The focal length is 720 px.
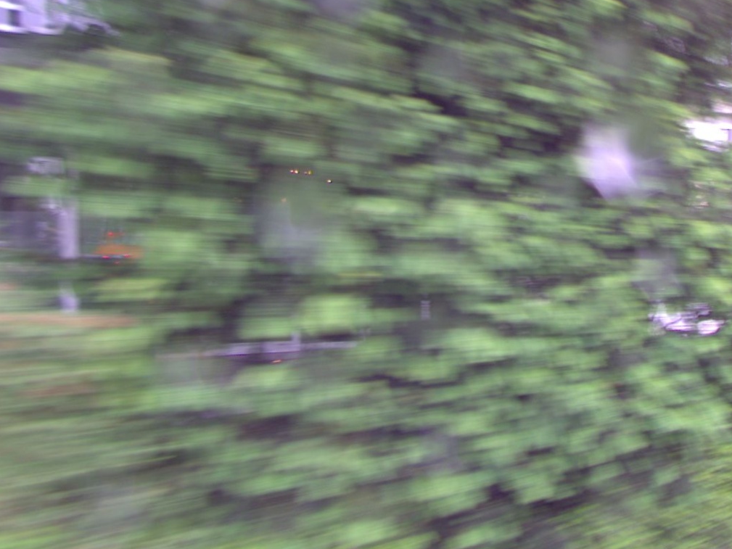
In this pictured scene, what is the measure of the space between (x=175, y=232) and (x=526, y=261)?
1.16 metres

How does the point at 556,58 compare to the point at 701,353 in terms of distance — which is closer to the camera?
the point at 556,58

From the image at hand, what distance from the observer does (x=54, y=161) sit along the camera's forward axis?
2406 mm

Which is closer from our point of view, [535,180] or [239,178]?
[239,178]

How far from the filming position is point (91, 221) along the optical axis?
2149mm

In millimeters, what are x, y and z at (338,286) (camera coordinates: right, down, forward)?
(-74, 34, 2181)

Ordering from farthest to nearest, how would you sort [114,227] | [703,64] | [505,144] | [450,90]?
1. [703,64]
2. [505,144]
3. [450,90]
4. [114,227]

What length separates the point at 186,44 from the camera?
2.25 m

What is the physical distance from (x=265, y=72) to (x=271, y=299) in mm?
646

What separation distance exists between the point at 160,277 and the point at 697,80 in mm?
2382

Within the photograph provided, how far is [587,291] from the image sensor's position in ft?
8.49

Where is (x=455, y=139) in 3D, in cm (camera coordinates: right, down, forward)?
(31, -45, 246)

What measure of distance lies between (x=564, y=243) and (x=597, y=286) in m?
0.19

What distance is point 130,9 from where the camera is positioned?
2.42 m

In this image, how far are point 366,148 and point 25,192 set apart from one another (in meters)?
0.96

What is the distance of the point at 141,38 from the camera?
249cm

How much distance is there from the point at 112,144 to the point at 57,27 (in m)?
1.11

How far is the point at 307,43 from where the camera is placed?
230 cm

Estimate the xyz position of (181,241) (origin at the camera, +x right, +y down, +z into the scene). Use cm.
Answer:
(-50, -9, 212)

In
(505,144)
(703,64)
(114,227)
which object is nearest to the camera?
(114,227)

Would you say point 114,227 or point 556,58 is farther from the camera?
point 556,58

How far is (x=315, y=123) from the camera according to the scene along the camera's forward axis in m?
2.32

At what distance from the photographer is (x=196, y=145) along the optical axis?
2.24 meters
